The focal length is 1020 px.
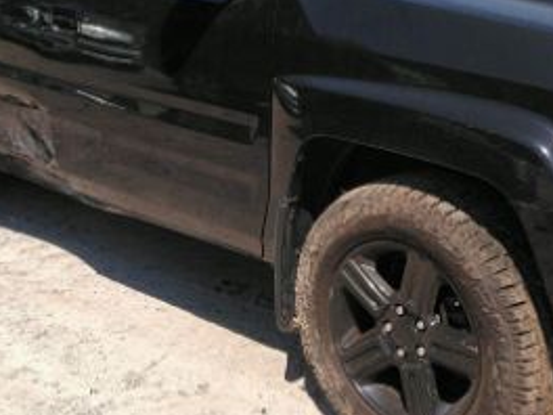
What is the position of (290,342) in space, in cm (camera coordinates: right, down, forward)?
(5, 48, 377)

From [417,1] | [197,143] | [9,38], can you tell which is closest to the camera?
[417,1]

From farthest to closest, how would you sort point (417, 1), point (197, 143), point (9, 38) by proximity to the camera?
point (9, 38) > point (197, 143) > point (417, 1)

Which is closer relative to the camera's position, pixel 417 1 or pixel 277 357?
pixel 417 1

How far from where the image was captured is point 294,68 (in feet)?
9.40

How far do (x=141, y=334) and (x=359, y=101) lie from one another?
1570mm

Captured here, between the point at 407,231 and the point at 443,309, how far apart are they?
0.85 feet

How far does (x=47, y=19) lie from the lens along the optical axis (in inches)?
144

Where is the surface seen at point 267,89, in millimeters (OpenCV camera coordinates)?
(-26, -340, 2957)

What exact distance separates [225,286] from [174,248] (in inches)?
19.2

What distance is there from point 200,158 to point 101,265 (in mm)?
1426

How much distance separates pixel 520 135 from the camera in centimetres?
236

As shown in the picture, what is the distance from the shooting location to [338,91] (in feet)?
8.98

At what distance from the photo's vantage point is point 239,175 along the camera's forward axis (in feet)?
10.3

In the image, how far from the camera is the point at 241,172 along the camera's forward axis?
3.14 m

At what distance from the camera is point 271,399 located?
3.40 meters

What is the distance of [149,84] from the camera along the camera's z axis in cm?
332

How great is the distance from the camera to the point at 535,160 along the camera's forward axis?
2.34m

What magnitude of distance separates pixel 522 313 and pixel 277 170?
86 centimetres

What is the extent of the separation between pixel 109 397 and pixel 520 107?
1762mm

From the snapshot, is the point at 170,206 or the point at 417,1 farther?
the point at 170,206

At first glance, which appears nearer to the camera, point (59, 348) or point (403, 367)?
point (403, 367)

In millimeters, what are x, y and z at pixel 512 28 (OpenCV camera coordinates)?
(582, -444, 2471)
